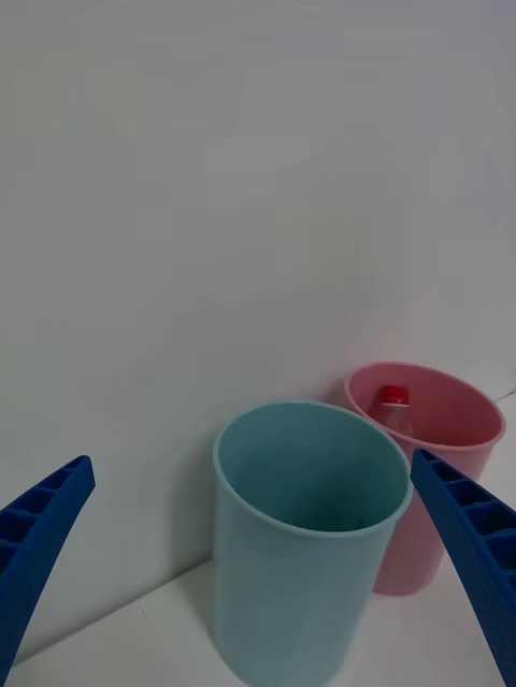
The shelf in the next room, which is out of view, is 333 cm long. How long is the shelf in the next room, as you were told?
333 cm
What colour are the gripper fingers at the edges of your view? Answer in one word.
Blue
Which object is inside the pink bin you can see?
A bottle
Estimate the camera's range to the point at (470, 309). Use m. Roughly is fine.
approx. 0.64 m
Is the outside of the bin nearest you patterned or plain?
Its outside is plain and smooth, with no visible pattern.
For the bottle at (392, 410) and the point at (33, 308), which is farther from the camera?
the bottle at (392, 410)
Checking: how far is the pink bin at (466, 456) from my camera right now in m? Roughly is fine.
approx. 0.38 m
